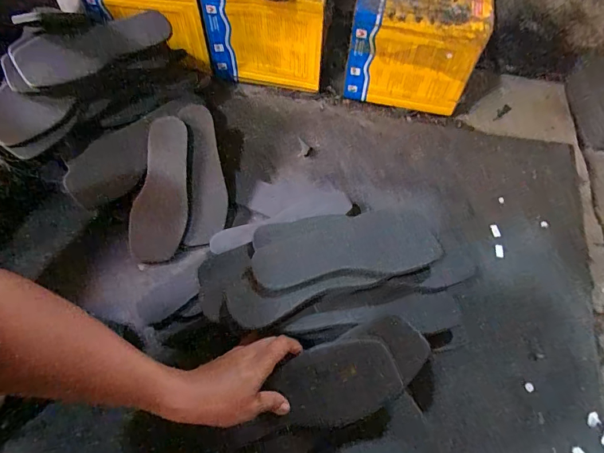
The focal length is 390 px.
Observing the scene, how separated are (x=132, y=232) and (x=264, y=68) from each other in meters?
0.48

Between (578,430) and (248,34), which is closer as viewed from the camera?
(578,430)

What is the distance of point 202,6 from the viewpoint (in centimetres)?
78.6

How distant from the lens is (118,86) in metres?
0.69

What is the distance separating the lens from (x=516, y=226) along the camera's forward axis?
0.74 meters

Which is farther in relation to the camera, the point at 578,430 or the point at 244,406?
the point at 578,430

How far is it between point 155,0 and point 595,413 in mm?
1043

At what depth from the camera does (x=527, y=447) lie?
0.54 m

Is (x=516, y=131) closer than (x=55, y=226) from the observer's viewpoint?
No

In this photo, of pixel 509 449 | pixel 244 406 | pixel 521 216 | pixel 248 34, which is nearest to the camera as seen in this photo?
pixel 244 406

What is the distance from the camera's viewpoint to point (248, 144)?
85.1cm

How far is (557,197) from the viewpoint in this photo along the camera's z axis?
77.9cm

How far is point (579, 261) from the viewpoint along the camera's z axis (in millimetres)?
702

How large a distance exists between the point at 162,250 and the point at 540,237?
69.8 centimetres

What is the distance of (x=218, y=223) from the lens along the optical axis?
708mm

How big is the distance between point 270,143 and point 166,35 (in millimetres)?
283

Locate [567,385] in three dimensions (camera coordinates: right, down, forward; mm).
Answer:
(402, 240, 586)

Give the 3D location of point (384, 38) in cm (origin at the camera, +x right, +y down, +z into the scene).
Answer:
(16.1, -36.8, 75.6)

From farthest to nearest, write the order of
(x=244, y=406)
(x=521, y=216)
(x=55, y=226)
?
(x=521, y=216), (x=55, y=226), (x=244, y=406)

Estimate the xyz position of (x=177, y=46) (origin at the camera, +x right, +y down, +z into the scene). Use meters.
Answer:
(-0.272, -0.395, 0.848)

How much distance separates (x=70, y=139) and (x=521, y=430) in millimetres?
822

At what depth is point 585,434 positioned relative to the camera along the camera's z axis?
0.55 m

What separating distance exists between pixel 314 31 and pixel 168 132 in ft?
1.22
